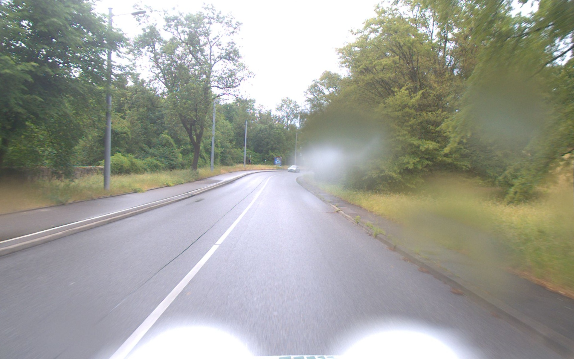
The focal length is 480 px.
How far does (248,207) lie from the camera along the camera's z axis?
69.9 ft

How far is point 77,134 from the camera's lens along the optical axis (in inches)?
881

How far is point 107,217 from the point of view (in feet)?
47.6

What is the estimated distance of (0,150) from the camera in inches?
639

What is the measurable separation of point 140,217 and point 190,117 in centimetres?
2781

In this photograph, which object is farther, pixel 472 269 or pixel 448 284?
pixel 472 269

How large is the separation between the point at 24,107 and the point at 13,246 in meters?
9.13

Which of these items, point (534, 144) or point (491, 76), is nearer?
point (491, 76)

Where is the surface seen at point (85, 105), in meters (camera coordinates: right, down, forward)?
(-8.50, -2.79, 19.90)

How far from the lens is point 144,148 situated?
191 feet

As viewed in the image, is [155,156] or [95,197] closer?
[95,197]

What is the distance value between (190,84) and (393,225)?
1482 inches

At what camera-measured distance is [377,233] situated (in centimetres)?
1269

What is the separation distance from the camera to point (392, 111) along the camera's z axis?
2535 centimetres

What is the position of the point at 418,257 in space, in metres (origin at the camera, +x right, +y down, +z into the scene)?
(2.39, 1.45, 9.13)

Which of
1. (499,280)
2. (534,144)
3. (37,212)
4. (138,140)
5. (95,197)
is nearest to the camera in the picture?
(499,280)

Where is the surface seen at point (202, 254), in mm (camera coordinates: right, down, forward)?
(-1705, 1418, 9249)

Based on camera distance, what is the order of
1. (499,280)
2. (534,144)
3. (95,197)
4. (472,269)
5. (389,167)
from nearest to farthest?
1. (499,280)
2. (472,269)
3. (534,144)
4. (95,197)
5. (389,167)

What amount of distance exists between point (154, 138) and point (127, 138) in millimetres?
5535

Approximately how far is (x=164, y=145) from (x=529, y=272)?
5539cm

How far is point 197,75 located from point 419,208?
3736cm

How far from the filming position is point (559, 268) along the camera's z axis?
24.3 feet

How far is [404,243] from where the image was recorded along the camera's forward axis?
10.7 metres
